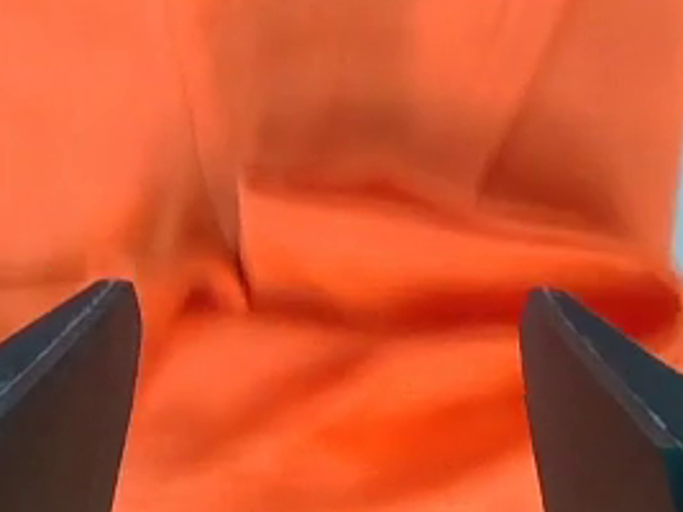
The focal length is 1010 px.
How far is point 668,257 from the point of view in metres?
0.254

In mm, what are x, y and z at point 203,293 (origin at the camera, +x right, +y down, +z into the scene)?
(-36, 9, 263)

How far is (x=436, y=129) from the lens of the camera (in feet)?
0.827

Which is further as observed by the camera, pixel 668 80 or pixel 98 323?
pixel 668 80

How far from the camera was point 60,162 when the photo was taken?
0.876 ft

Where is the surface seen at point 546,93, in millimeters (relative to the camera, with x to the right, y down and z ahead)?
(51, -41, 249)

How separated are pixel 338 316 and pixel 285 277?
0.017 metres

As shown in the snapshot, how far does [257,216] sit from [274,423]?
0.056 m

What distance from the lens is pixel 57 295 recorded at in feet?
0.894

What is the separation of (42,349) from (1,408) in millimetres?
18

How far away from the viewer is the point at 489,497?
0.874ft

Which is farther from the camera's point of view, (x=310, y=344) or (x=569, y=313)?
(x=310, y=344)

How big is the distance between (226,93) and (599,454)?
0.565 feet

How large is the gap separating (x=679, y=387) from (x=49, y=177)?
0.203 m

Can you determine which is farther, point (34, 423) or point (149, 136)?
point (149, 136)

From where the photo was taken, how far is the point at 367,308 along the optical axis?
0.253m

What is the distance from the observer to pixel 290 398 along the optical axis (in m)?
0.261

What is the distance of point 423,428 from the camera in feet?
0.853

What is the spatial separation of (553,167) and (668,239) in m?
0.034

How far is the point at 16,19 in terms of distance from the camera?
0.852 feet

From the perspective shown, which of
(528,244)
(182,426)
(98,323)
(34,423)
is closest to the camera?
(34,423)

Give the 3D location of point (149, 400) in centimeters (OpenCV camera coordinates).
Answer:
(-5.1, 3.8, 26.9)

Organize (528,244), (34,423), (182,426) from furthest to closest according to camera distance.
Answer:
(182,426) → (528,244) → (34,423)
